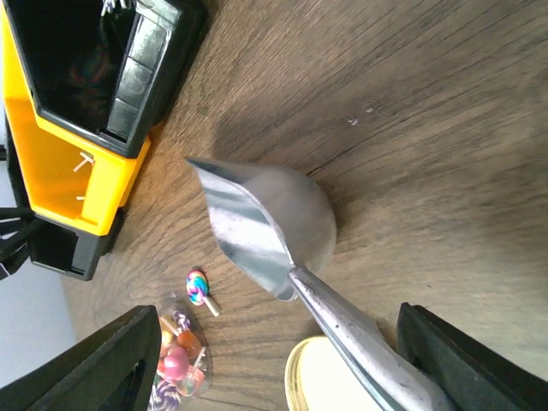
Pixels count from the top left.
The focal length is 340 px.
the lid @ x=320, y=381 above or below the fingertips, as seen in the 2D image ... Below.
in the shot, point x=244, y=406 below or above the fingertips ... Below.
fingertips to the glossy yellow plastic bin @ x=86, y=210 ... 27.7 cm.
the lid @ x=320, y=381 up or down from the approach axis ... Down.
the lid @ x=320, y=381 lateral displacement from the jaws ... 2.4 cm right.
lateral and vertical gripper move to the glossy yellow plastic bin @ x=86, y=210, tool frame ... 17.7 cm left; 6.3 cm down.
